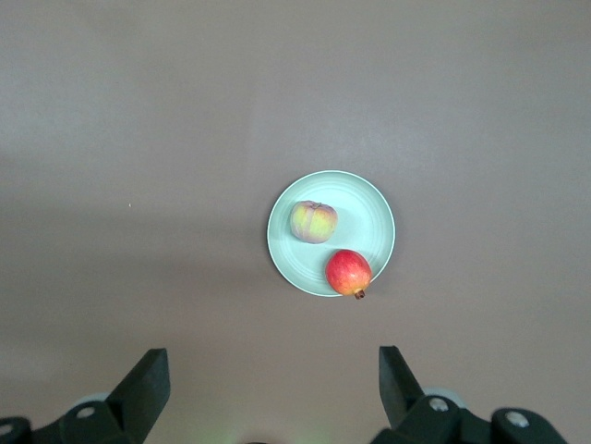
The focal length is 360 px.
Input: What's the camera depth reading for the green plate @ x=364, y=215 in cm?
Output: 64.2 cm.
Input: Based on this photo, what's the distance between the point at x=123, y=120 and the green plate @ x=364, y=215 in cm?
Output: 46.0 cm.
Input: The point at x=209, y=51 from the point at x=151, y=68, distance in cm?
Output: 10.5 cm.
